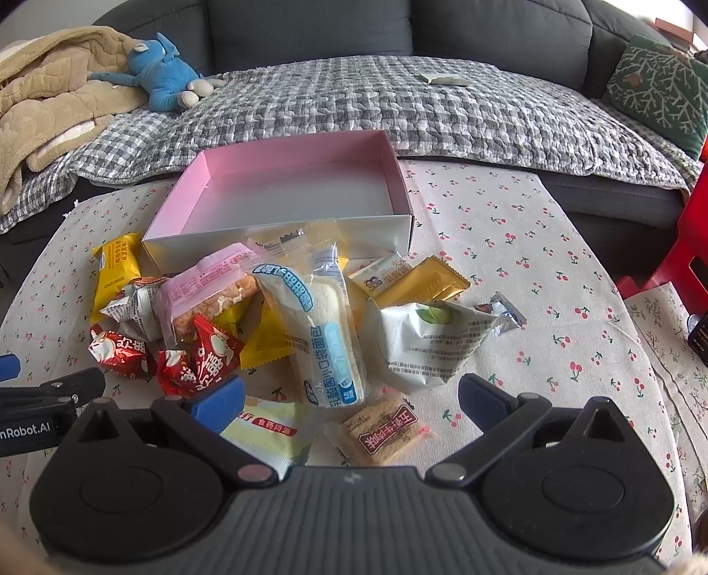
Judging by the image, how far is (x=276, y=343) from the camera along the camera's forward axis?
0.674 feet

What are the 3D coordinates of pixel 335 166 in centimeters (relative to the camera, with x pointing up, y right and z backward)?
(17.7, -2.1, -41.0)

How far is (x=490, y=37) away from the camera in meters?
0.630

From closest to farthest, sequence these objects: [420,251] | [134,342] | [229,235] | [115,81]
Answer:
[134,342], [229,235], [420,251], [115,81]

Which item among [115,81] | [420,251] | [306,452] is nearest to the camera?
[306,452]

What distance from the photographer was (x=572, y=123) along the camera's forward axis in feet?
1.341

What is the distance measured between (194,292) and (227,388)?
0.127m

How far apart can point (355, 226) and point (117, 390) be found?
0.832 feet

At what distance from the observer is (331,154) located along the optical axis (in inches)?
16.16

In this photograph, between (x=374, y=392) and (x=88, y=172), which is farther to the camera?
(x=88, y=172)

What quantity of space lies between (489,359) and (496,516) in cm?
20.6

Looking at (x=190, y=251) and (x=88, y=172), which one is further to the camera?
(x=88, y=172)

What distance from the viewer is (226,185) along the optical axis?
0.400 metres

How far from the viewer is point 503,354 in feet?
0.762

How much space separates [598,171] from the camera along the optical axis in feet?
1.315

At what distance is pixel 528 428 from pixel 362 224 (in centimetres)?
22.5

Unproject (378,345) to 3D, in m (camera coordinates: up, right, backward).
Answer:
(-0.025, 0.015, -0.182)

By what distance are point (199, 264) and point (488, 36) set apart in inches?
37.32

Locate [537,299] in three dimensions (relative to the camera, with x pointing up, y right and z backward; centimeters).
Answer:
(0.1, 16.9, -26.5)

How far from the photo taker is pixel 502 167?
422 mm

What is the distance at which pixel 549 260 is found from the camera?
0.296 meters

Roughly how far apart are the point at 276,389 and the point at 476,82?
62.9 cm

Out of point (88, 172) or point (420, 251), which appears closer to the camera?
point (420, 251)
